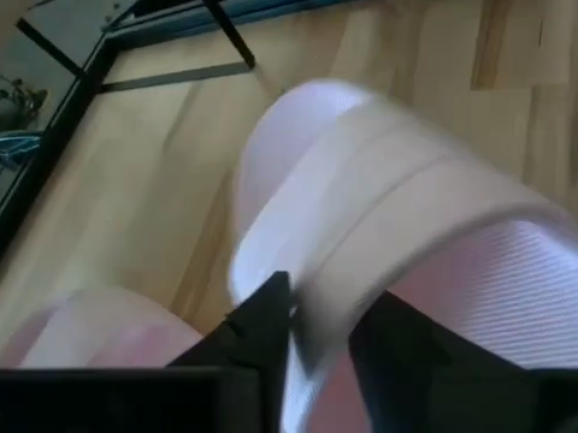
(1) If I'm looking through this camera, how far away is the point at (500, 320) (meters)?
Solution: 0.120 meters
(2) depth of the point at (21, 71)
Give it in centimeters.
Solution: 304.0 centimeters
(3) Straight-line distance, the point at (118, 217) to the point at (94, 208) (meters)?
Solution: 0.035 meters
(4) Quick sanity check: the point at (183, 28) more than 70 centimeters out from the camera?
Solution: nope
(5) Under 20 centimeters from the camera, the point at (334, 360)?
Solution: yep
